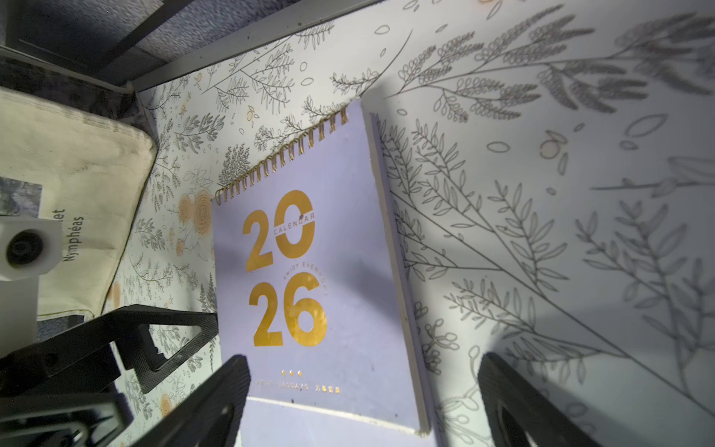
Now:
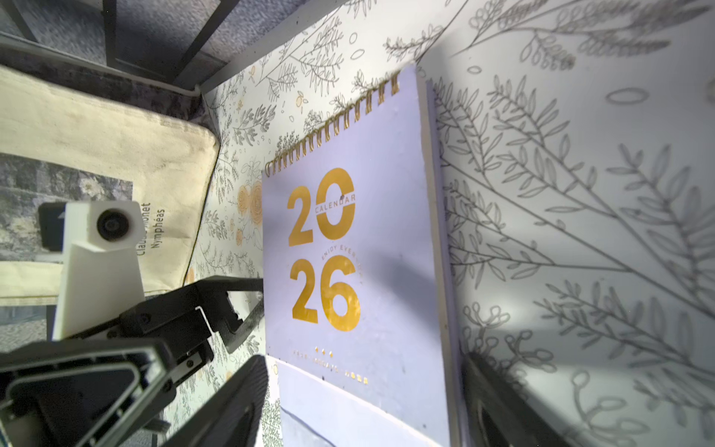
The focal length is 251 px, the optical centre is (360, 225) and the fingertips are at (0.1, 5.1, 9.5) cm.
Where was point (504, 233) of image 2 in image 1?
[424, 243]
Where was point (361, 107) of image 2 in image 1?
[315, 134]
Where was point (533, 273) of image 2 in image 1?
[443, 274]
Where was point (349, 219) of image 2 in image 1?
[310, 237]
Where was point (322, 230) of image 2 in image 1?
[282, 250]
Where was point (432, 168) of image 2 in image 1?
[382, 185]
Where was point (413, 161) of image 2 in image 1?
[365, 179]
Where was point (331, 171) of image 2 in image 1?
[288, 193]
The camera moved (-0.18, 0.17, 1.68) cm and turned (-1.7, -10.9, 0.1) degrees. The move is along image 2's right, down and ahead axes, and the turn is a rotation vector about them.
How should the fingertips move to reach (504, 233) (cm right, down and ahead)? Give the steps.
Same point in image 1: (424, 243)
Lens distortion: small
Corrected for the turn = (424, 243) rotated by (1.7, 10.9, -0.1) degrees = (478, 236)
Shift in x = 478 - 504 = -26 px
Pixels from centre = 478 - 360 = 118 px
Depth = (focal length * move right - pixels from centre * move ahead) / shift = (251 * (-0.18) - 118 * 1.68) / (-26) = (-45.18 - 198.24) / (-26) = -243.42 / (-26) = 9.4 cm
Right of the camera = (x - centre x) * depth / focal length = (504 - 360) * 9.4 / 251 = 5.4 cm
Down from the camera = (y - centre y) * depth / focal length = (233 - 225) * 9.4 / 251 = 0.3 cm
From the fingertips = (right, down, depth) - fingertips = (5.4, 0.3, 9.4) - (0.1, 5.1, 9.5) = (5.3, -4.8, -0.1) cm
Would the fingertips close on that exact spot? no
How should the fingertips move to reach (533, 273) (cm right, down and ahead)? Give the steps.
Same point in image 1: (443, 274)
Lens distortion: small
Corrected for the turn = (443, 274) rotated by (1.7, 10.9, -0.1) degrees = (500, 270)
Shift in x = 500 - 533 = -33 px
Pixels from centre = 500 - 360 = 140 px
Depth = (focal length * move right - pixels from centre * move ahead) / shift = (251 * (-0.18) - 140 * 1.68) / (-33) = (-45.18 - 235.2) / (-33) = -280.38 / (-33) = 8.5 cm
Right of the camera = (x - centre x) * depth / focal length = (533 - 360) * 8.5 / 251 = 5.9 cm
Down from the camera = (y - centre y) * depth / focal length = (273 - 225) * 8.5 / 251 = 1.6 cm
From the fingertips = (right, down, depth) - fingertips = (5.9, 1.6, 8.5) - (0.1, 5.1, 9.5) = (5.8, -3.5, -1.0) cm
Would the fingertips close on that exact spot? no
